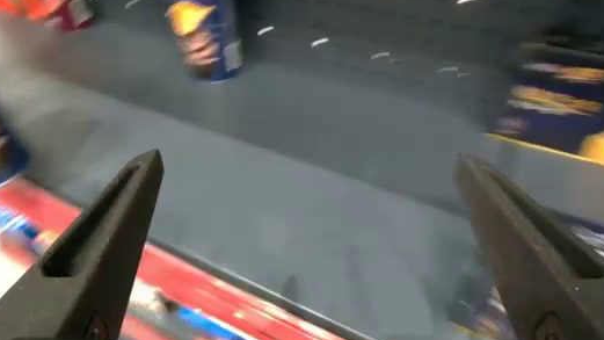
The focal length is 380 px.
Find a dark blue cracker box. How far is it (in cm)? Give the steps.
Pixel: (580, 107)
Edge pixels: (571, 155), (600, 40)
Span in pixels = √((600 - 571)² + (155 - 40)²) = 119 px
Real span ≈ 10.4 cm
Depth = focal length × real span / span in pixels = 380 × 10.4 / 119 = 33.2 cm
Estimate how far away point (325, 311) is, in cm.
27.8
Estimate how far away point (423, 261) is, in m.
0.30
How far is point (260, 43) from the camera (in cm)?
50.3
